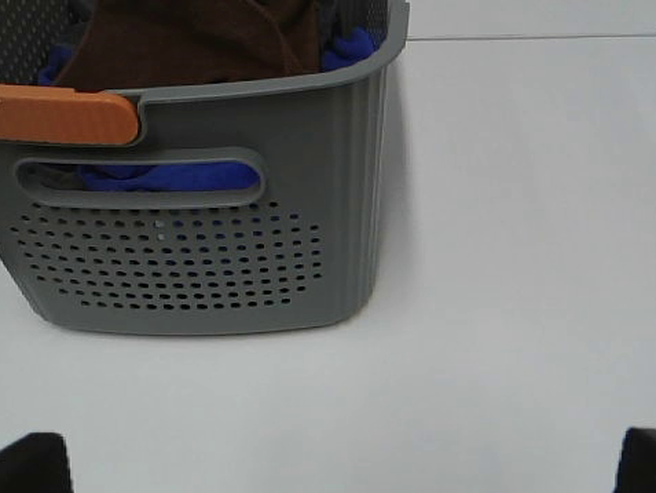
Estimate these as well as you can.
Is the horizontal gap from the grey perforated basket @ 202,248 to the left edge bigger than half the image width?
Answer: No.
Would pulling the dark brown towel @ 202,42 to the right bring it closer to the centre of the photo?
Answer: Yes.
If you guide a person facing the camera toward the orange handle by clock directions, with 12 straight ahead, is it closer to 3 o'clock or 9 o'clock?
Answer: 3 o'clock.
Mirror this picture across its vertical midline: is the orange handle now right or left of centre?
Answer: Right.
